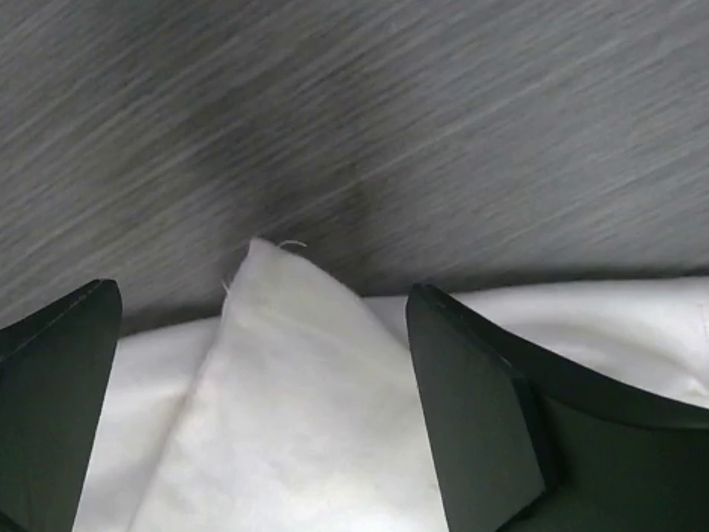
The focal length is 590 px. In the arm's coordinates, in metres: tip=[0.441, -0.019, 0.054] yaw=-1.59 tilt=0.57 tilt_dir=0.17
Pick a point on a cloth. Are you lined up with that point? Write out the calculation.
Cloth: at (262, 461)
Spot straight below the gripper: (273, 252)
Offset right in the image ≈ -0.003 m
Offset up in the image ≈ -0.070 m
Image right, in the arm's axes = (cos(yaw), sin(yaw)) = (cos(-1.59), sin(-1.59)) = (-0.019, -1.000)
Image up, in the arm's axes = (-sin(yaw), cos(yaw)) = (1.000, -0.019)
Move = offset right × image right + offset up × image up = -0.003 × (-0.019, -1.000) + (-0.070) × (1.000, -0.019) = (-0.070, 0.004) m
Target = tip + move = (0.441, -0.019) + (-0.070, 0.004) = (0.371, -0.015) m
Length of the move = √((-0.070)² + 0.004²) = 0.070 m
Lined up (within 0.02 m)? 0.070 ≥ 0.02, so no
